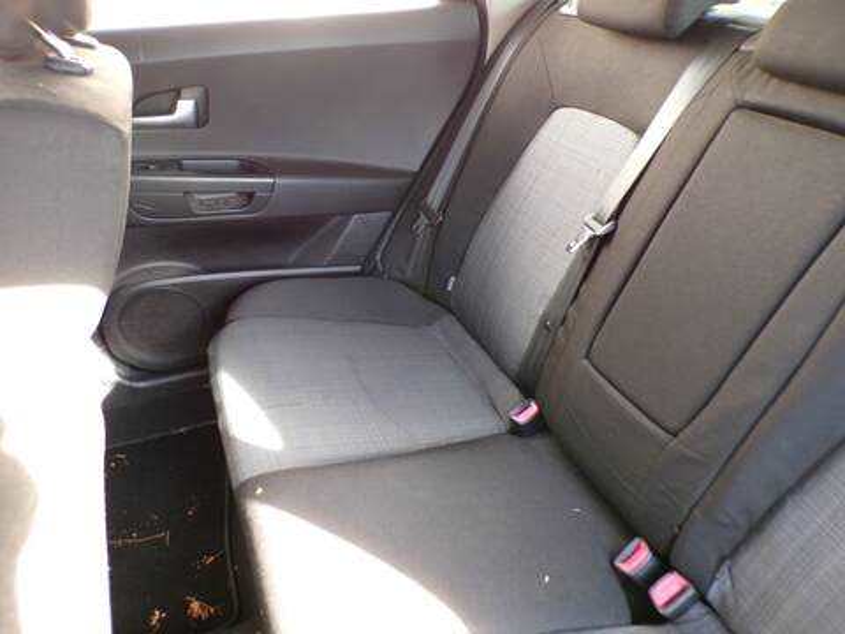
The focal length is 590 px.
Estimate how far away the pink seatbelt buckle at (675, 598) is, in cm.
72.9
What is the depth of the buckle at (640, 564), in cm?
77.7
